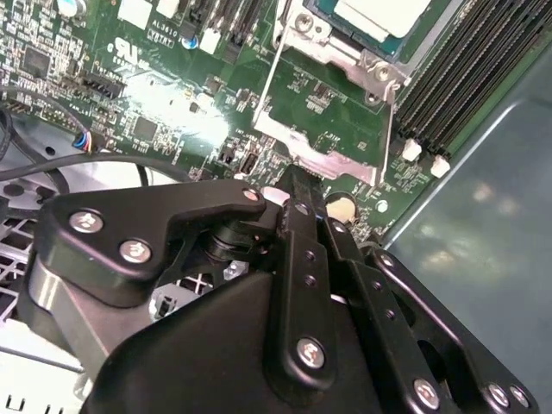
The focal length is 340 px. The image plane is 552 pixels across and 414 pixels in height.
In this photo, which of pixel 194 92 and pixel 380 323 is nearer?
pixel 380 323

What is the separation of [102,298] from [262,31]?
0.145 m

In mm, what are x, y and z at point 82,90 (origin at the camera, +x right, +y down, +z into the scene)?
(-101, -60, 177)

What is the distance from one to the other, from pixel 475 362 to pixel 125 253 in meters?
0.089

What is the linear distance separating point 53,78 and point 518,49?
23.7 cm

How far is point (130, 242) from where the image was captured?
0.071 m

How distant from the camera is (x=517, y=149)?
0.166 metres

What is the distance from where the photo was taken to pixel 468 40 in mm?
168

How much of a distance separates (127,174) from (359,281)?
174 mm

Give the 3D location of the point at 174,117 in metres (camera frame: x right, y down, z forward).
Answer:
(-0.055, -0.048, 0.186)

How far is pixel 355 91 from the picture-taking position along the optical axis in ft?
0.597

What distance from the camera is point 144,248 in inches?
2.80

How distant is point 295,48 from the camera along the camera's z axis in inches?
6.67

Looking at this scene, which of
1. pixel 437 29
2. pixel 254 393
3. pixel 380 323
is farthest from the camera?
pixel 437 29

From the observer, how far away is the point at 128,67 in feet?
0.564

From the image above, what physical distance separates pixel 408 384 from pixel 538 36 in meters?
0.189

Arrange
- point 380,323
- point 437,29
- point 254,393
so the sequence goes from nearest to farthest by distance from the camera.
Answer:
1. point 254,393
2. point 380,323
3. point 437,29

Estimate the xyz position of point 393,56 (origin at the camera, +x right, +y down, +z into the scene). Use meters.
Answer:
(0.059, -0.073, 0.167)

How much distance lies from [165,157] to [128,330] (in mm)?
147

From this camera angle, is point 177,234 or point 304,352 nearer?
point 304,352

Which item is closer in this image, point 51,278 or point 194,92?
point 51,278

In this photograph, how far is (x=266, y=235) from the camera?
0.380 feet

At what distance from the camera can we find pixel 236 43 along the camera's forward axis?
0.153 metres
